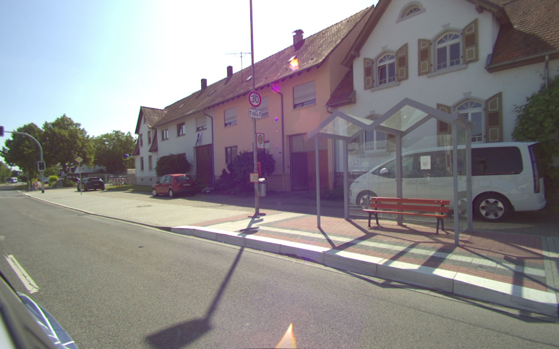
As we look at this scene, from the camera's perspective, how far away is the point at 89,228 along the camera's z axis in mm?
9171

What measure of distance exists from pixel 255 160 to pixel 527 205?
11800 mm

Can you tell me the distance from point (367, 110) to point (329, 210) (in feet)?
18.9

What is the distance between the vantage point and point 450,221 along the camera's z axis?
7.61 m

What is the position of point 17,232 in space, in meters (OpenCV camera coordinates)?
(-7.46, 1.67, 8.40)

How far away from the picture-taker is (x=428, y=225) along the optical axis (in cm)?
723

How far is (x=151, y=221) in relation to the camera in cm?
1001

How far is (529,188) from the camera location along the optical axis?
6861mm

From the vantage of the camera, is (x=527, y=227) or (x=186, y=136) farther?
(x=186, y=136)

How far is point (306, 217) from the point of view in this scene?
9.10 m

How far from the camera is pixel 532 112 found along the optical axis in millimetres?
8840

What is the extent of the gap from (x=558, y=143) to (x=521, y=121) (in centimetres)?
114

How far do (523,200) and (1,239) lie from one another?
1297cm

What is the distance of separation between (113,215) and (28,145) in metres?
55.3

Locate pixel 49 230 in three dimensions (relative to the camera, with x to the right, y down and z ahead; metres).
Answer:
(-6.87, 1.67, 8.83)

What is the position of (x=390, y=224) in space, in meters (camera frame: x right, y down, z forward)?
(2.97, 1.28, 7.49)

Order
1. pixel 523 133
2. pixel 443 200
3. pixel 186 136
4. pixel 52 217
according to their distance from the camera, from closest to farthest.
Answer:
1. pixel 443 200
2. pixel 523 133
3. pixel 52 217
4. pixel 186 136

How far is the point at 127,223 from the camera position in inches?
395

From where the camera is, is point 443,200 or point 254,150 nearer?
point 443,200

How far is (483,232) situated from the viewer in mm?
6200

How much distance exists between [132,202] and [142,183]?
22.4m

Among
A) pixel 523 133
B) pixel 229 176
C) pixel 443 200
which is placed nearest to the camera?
pixel 443 200

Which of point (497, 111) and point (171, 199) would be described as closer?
point (497, 111)
